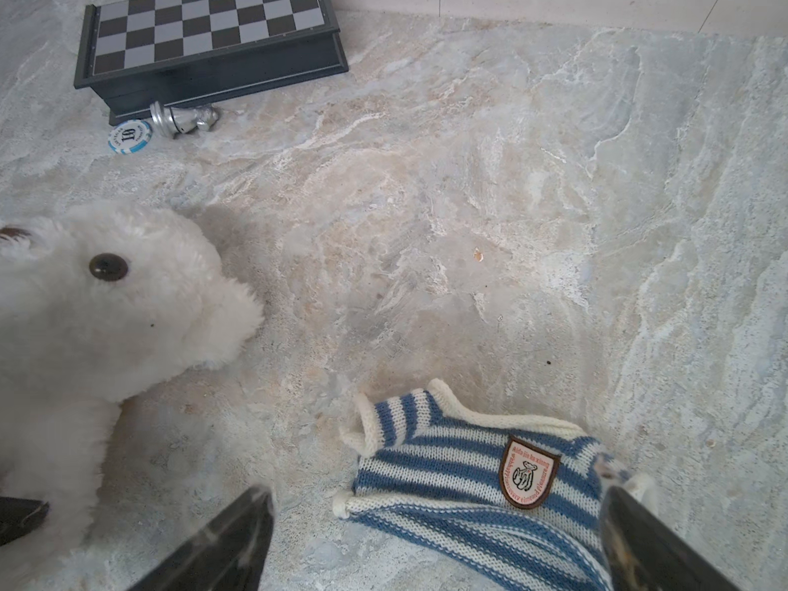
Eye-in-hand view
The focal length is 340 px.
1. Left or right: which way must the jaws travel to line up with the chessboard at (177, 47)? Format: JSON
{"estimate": "left"}
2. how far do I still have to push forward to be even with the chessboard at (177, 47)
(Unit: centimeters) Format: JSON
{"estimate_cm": 34.6}
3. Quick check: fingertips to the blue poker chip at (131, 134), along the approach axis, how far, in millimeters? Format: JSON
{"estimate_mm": 319}
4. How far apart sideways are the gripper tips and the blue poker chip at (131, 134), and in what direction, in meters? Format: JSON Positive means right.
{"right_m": -0.292}
